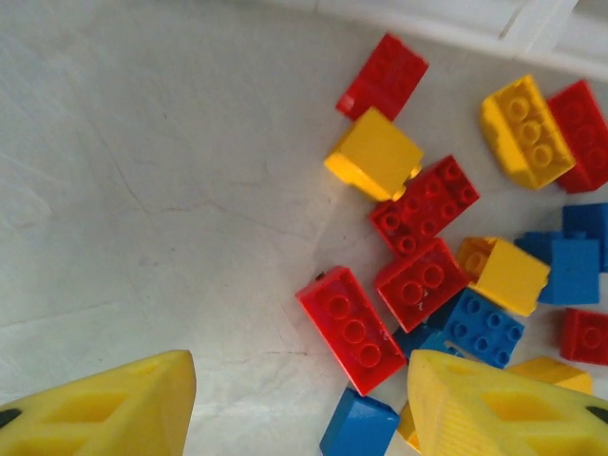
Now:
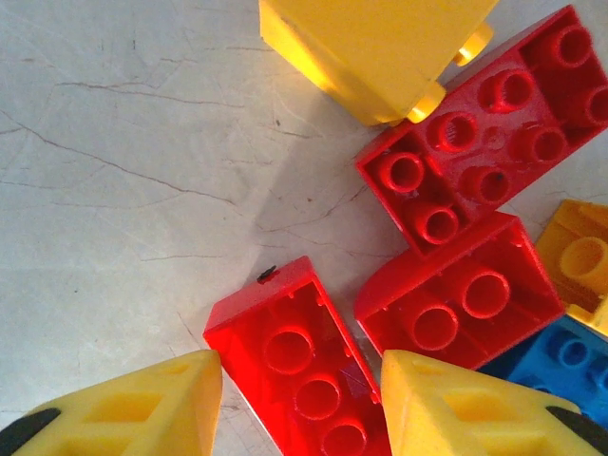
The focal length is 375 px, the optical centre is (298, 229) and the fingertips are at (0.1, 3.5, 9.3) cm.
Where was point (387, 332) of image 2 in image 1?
[389, 295]
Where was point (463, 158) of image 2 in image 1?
[414, 215]
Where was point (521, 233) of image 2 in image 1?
[442, 246]
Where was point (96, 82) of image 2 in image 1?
[246, 181]
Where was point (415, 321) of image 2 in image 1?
[402, 289]
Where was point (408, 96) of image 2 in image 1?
[391, 190]
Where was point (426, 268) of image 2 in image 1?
[404, 263]
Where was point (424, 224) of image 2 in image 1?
[400, 244]
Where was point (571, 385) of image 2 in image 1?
[477, 324]
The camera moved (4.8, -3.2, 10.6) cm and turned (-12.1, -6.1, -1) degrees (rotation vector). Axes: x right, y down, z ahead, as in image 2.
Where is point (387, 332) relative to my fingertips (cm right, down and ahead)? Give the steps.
In image 1: (389, 295)
Lens distortion: small
With the camera's turn undone = (389, 295) rotated by (12.1, 6.1, 1) degrees = (430, 218)
Shift in y = 218 - 332 = -114 px
Pixels from centre = 218 - 229 = -11 px
Depth = (focal length * move down - pixels from centre * move ahead) / shift = (375 * (-3.2) - (-11) * 10.6) / (-114) = (-1200 - (-116.6)) / (-114) = -1083.4 / (-114) = 9.5 cm
Right of the camera = (x - centre x) * depth / focal length = (387 - 298) * 9.5 / 375 = 2.3 cm
Down from the camera = (y - centre y) * depth / focal length = (332 - 229) * 9.5 / 375 = 2.6 cm
From the fingertips = (right, down, depth) - fingertips = (2.3, 2.6, 9.5) - (0.1, 3.5, 9.3) = (2.2, -0.9, 0.2) cm
If I closed now, would that point be between the fingertips? maybe
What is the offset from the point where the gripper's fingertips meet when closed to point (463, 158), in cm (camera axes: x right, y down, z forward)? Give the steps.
In image 1: (414, 215)
Lens distortion: small, but the shift is too small to rely on once the turn is undone
Depth by eye ~ 9.1 cm
Right of the camera = (x - centre x) * depth / focal length = (463 - 298) * 9.1 / 375 = 4.0 cm
Down from the camera = (y - centre y) * depth / focal length = (158 - 229) * 9.1 / 375 = -1.7 cm
From the fingertips = (right, down, depth) - fingertips = (4.0, -1.7, 9.1) - (0.1, 3.5, 9.3) = (3.9, -5.2, -0.2) cm
If I closed now, would that point be between the fingertips? no
